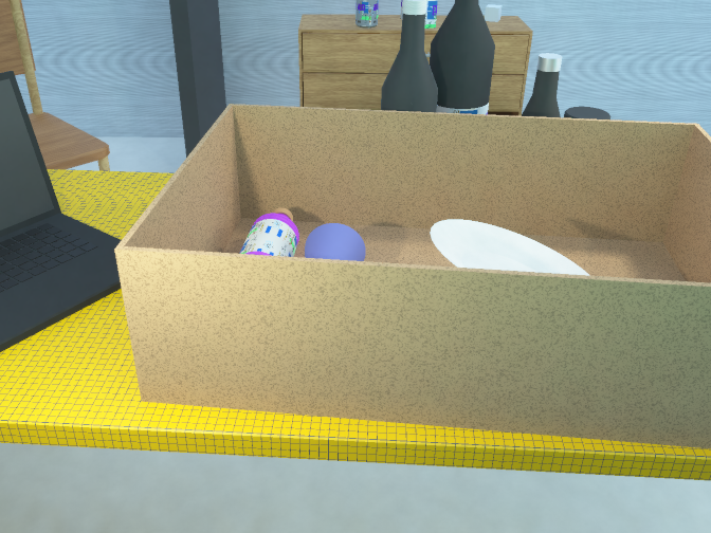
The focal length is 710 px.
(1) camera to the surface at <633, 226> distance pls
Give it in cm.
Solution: The depth of the surface at <633, 226> is 98 cm.
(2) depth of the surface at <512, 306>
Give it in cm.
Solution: The image puts the surface at <512, 306> at a depth of 60 cm.
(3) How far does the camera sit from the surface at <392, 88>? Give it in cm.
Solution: Along the camera's viewing axis, the surface at <392, 88> is 94 cm out.
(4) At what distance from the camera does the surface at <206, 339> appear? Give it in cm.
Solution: The surface at <206, 339> lies at roughly 65 cm from the camera.
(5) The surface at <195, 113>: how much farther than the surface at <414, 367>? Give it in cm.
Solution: The camera's distance to the surface at <195, 113> is greater than its distance to the surface at <414, 367> by 208 cm.
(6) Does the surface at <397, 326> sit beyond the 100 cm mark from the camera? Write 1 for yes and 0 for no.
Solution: 0
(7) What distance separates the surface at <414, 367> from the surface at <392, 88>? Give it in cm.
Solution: The actual distance between the surface at <414, 367> and the surface at <392, 88> is close to 44 cm.
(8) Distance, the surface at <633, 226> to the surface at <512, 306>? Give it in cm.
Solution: In the real scene, the surface at <633, 226> and the surface at <512, 306> are separated by 46 cm, point to point.
